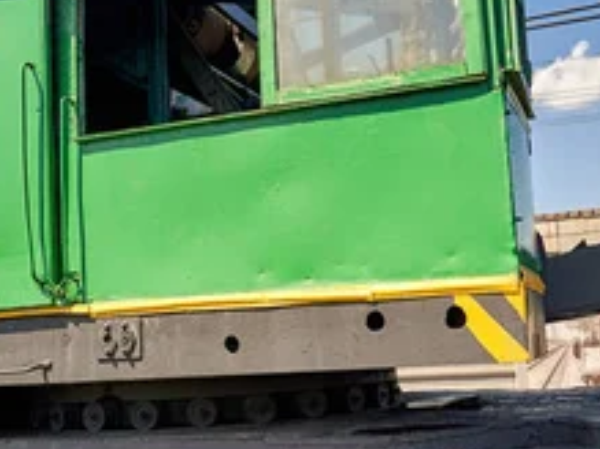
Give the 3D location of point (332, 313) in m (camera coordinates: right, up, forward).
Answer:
(0.17, -0.44, 4.24)

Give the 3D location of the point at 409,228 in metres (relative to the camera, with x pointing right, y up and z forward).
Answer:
(0.54, -0.02, 4.15)

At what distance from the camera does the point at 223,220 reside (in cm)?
451

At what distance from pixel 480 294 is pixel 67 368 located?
230cm

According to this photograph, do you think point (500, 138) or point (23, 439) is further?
point (23, 439)

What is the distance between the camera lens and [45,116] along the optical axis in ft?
16.1

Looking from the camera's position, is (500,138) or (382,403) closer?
(500,138)

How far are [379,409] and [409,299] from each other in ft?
5.30

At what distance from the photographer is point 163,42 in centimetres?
597

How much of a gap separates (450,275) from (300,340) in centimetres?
83

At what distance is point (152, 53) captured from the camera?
19.8ft

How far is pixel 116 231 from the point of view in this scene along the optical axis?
474 centimetres

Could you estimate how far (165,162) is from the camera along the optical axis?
4659mm

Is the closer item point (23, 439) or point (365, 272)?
point (365, 272)

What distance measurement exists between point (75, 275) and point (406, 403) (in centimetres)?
267

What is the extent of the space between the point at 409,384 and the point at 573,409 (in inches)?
321

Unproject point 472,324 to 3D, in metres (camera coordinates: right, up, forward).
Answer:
(0.82, -0.47, 3.98)

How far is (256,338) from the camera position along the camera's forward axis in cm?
437

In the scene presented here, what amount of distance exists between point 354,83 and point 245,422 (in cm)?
205

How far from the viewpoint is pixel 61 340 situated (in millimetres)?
4778

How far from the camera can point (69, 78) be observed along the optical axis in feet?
16.2
